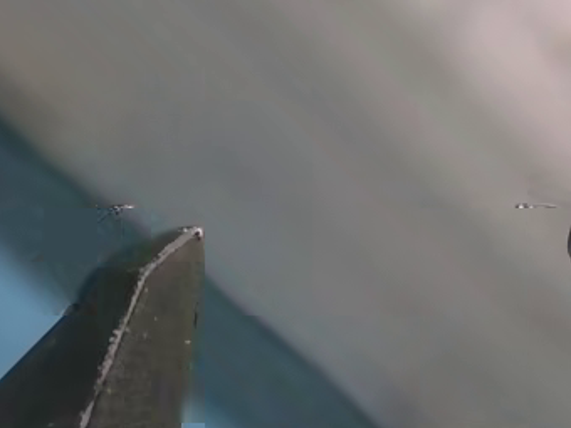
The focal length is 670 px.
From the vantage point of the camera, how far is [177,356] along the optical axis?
0.094 m

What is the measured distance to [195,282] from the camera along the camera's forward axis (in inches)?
4.11

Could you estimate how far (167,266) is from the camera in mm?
89

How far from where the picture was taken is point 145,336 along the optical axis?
0.080 meters

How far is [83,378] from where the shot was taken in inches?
2.70

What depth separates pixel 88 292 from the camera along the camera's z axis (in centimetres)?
8.0
